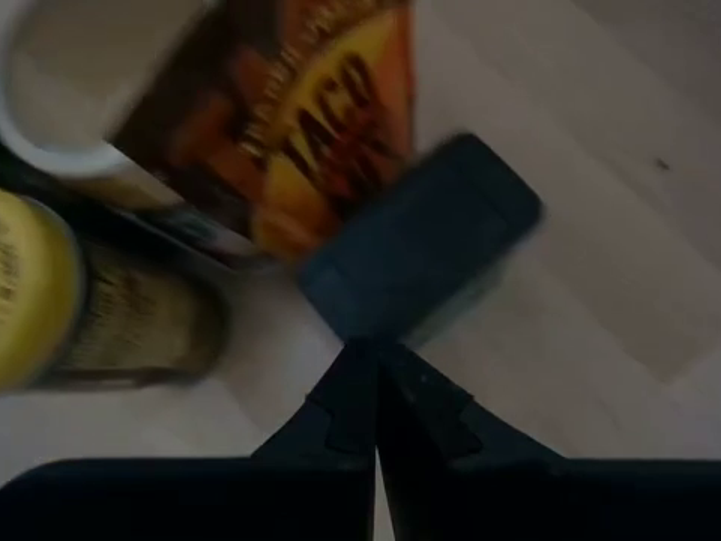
point (567, 432) → point (646, 146) length (metres) = 0.115
deeper object, the small dark box at pixel (421, 238) vs point (567, 432) = point (567, 432)
straight-line distance point (316, 289) to the small dark box at pixel (421, 238) (metres) = 0.028
